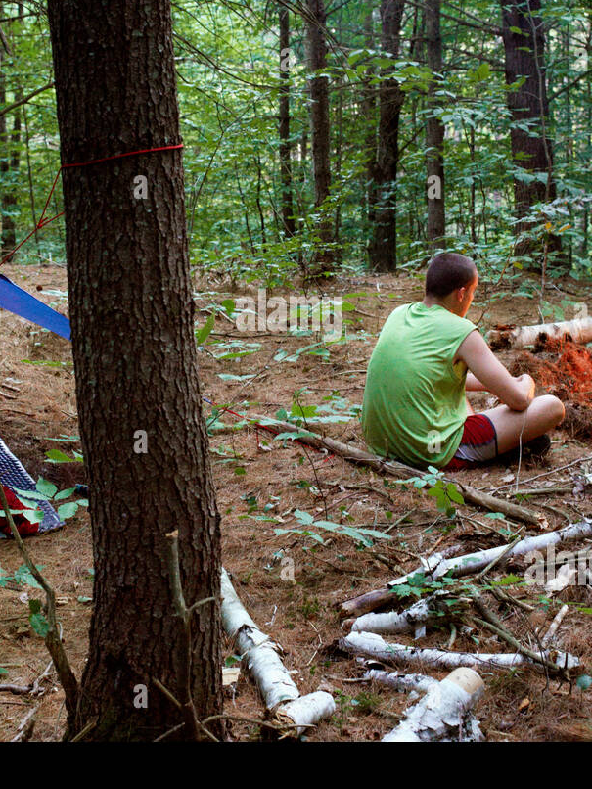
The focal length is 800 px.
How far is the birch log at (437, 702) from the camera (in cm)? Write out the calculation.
Endpoints: (382, 738), (480, 738)
Real size: about 28.0 cm
Size in pixels = 480 - 382 = 98 px
Distance from the camera = focal length * real size / size in pixels = 800 * 28.0 / 98 = 228.6 cm
